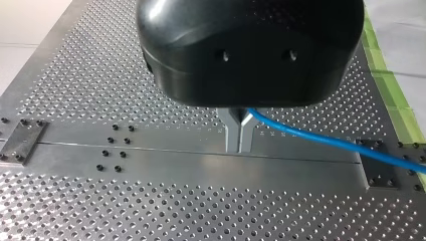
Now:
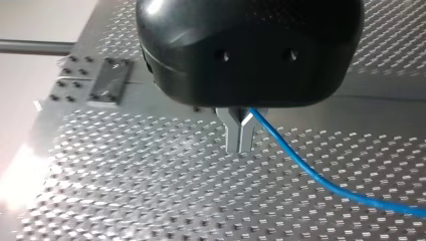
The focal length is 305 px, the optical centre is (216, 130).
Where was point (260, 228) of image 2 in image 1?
out of view
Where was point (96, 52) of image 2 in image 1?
[14, 113]
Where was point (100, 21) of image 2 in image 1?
[24, 83]
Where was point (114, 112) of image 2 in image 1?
[19, 173]
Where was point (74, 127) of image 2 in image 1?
out of view
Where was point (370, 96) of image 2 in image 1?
[256, 156]
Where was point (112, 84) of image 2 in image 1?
[21, 145]
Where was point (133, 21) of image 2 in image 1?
[55, 84]
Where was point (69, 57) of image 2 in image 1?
out of view
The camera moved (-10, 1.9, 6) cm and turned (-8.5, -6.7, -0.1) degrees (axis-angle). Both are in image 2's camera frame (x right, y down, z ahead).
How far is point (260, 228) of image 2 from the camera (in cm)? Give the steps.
Match in image 1: out of view, so can't triangulate
Estimated depth ≈ 37.3 cm
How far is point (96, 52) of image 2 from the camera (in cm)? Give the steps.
Match in image 1: (14, 113)
Lens distortion: small
With the camera's turn undone = (14, 113) rotated by (8.5, 6.7, 0.1) degrees = (59, 69)
Disparity in x = 59 - 96 = -37 px
Pixels from centre = 59 - 216 = -157 px
Depth = (focal length × move right - pixels from centre × move ahead) / disparity = (305 × (-10) - (-157) × 6) / (-37) = (-3050 - (-942)) / (-37) = -2108 / (-37) = 57.0 cm
